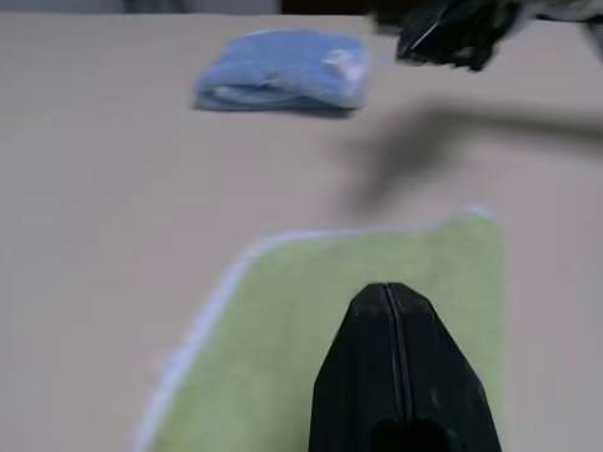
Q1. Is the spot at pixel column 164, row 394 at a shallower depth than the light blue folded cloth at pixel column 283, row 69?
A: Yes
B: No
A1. A

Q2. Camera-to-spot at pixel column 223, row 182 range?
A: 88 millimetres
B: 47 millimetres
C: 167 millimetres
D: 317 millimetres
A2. D

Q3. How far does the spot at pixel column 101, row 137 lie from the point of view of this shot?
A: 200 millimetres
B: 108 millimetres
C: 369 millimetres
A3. C

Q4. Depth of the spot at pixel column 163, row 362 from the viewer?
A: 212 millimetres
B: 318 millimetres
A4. A

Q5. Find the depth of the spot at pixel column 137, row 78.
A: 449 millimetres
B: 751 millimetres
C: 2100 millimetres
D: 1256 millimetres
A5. A

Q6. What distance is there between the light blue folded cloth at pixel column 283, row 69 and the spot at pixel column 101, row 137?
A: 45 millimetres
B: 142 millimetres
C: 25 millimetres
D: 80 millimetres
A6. B

